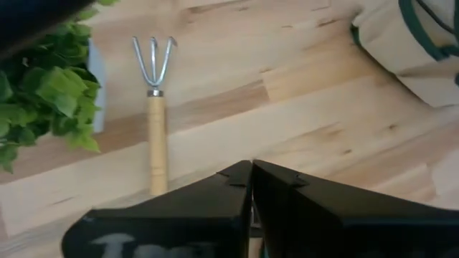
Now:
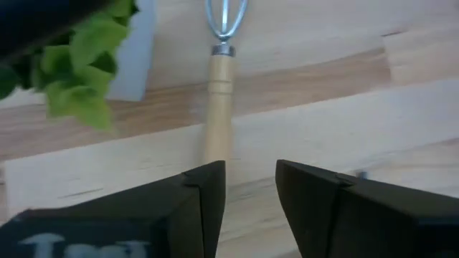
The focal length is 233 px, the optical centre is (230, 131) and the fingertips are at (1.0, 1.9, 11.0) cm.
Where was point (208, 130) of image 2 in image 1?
[150, 145]
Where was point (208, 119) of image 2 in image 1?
[149, 138]
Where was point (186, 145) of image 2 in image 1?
[137, 157]
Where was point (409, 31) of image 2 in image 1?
[277, 68]
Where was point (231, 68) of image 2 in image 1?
[161, 104]
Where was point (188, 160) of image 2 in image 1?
[140, 167]
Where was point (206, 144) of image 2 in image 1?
[150, 155]
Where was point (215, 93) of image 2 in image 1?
[152, 121]
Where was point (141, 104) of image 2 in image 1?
[103, 133]
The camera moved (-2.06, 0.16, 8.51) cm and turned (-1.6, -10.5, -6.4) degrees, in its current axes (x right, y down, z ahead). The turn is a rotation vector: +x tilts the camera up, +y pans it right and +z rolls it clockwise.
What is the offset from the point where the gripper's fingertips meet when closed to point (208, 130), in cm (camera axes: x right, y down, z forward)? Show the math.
In image 1: (150, 145)
Lens distortion: small, but there's too little parallax to triangulate reliably
Estimated depth ≈ 14.3 cm
Right of the camera = (x - centre x) · depth / focal length = (208 - 230) · 14.3 / 233 = -1.4 cm
Down from the camera = (y - centre y) · depth / focal length = (130 - 131) · 14.3 / 233 = -0.1 cm
Offset = (right, down, depth) - fingertips = (-1.4, -0.1, 14.3) - (1.0, 1.9, 11.0) = (-2.4, -2.0, 3.3) cm
If I closed now, would that point be between the fingertips? no
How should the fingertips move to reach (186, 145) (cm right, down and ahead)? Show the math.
In image 1: (137, 157)
Lens distortion: small
With the camera's turn undone = (137, 157) rotated by (1.6, 10.5, 6.4) degrees = (182, 142)
Parallax in x = 182 - 186 = -4 px, too small to triangulate
Estimated depth ≈ 14.9 cm
Right of the camera = (x - centre x) · depth / focal length = (186 - 230) · 14.9 / 233 = -2.8 cm
Down from the camera = (y - centre y) · depth / focal length = (145 - 131) · 14.9 / 233 = 0.9 cm
Offset = (right, down, depth) - fingertips = (-2.8, 0.9, 14.9) - (1.0, 1.9, 11.0) = (-3.8, -1.0, 3.9) cm
If I closed now, would that point be between the fingertips? no
